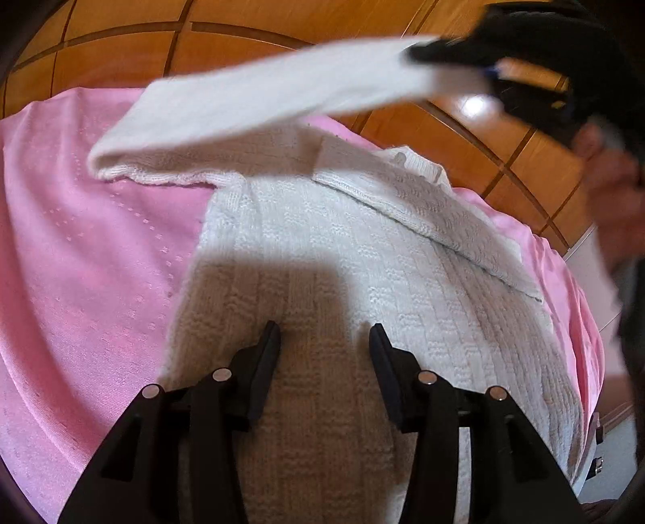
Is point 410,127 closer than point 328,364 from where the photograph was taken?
No

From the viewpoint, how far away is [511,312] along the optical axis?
214mm

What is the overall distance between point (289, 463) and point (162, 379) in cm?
6.0

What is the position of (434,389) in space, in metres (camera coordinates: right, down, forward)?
(0.038, 0.040, 0.069)

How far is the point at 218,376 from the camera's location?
0.07 m

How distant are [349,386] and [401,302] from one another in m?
0.07

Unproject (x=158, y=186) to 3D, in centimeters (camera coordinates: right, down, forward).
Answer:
(-11.0, -5.6, 13.5)

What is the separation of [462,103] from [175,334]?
587 millimetres

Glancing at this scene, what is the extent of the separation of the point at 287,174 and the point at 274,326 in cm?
14.3

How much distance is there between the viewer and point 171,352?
3.34 inches

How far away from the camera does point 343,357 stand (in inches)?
4.59

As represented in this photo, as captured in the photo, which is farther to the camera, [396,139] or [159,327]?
[396,139]

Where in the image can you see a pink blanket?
[80, 250]

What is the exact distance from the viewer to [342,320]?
0.433 ft

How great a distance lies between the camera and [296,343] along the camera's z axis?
114mm

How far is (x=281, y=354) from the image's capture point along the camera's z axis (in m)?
0.11

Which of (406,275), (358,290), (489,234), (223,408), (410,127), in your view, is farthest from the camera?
(410,127)

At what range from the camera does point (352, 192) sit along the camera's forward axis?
0.702 ft
